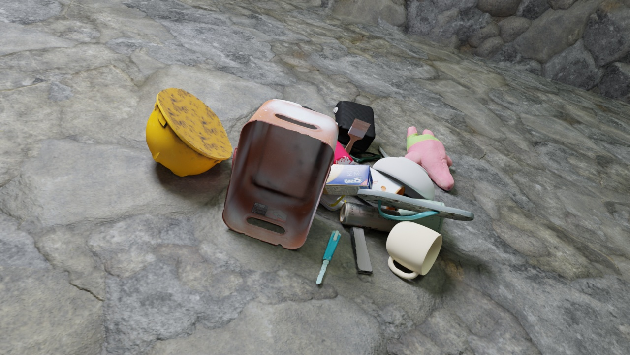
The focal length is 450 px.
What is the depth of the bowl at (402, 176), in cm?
116.7
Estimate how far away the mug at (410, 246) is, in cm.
97.3
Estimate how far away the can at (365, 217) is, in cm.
105.9
